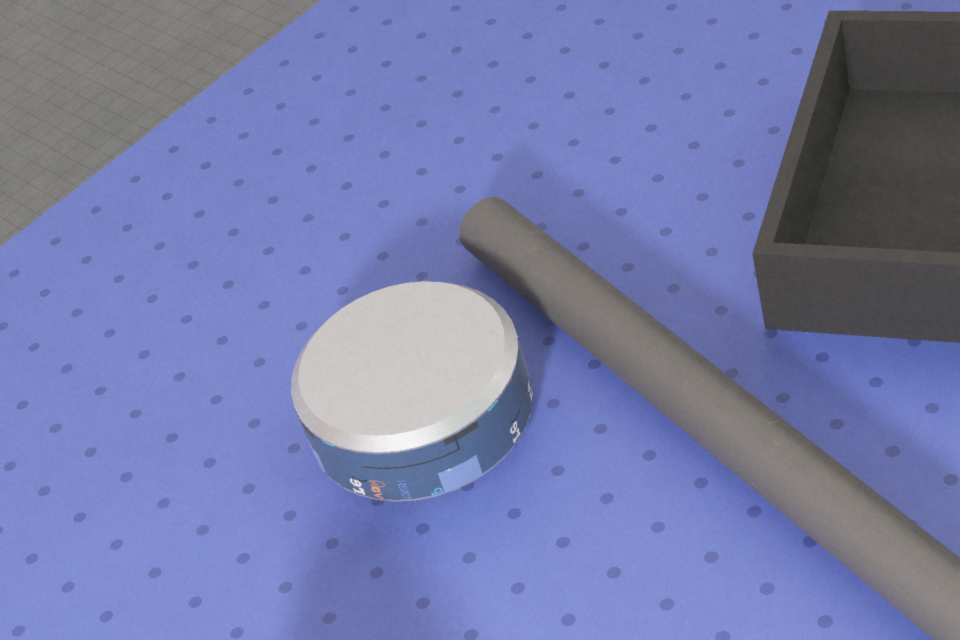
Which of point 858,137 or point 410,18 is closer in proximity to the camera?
point 858,137

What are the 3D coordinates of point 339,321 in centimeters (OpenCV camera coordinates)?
(-5.2, 0.1, 72.4)

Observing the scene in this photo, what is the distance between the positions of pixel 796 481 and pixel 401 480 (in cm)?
14.1

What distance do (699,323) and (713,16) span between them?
193 millimetres

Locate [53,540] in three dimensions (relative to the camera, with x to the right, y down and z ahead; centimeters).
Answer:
(-15.9, 8.2, 72.5)

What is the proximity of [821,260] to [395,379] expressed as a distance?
0.515 ft

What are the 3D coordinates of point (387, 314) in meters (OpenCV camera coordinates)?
(-0.034, -0.002, 0.721)

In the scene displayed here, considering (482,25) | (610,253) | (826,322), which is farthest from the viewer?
(482,25)

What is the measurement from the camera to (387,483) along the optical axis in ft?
2.260

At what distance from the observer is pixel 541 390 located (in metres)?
0.724

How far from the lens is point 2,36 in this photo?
2647 millimetres

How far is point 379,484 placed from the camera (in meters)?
0.691

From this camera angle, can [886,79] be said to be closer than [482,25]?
Yes

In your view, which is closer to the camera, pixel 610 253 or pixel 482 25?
pixel 610 253

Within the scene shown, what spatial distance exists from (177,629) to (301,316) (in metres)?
0.154

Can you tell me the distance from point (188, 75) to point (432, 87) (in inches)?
65.21

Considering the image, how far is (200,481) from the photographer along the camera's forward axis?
0.730 m

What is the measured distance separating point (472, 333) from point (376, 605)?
10.5 centimetres

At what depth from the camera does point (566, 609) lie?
650 mm

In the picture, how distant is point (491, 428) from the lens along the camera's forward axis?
68.6 centimetres

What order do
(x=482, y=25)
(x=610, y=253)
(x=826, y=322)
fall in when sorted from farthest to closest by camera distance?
(x=482, y=25) > (x=610, y=253) > (x=826, y=322)

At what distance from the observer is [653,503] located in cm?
67.4

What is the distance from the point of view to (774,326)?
71.9 cm
